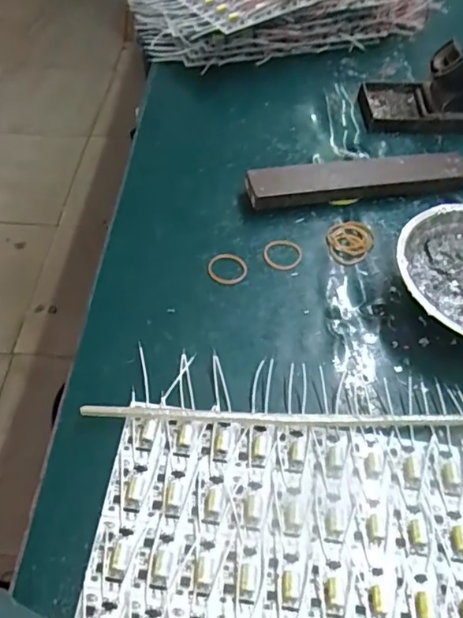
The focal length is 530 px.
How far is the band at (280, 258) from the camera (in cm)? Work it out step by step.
Edges: (262, 256), (302, 256)
Physical span: about 3.2 cm
Apparent span = 302 - 262 = 40 px
Distance from the camera = focal length * physical span / apparent span = 530 * 3.2 / 40 = 42.4 cm
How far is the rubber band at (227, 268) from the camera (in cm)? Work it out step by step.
Edges: (206, 269), (247, 269)
Physical span: about 3.2 cm
Apparent span = 247 - 206 = 41 px
Distance from the camera = focal length * physical span / apparent span = 530 * 3.2 / 41 = 41.4 cm
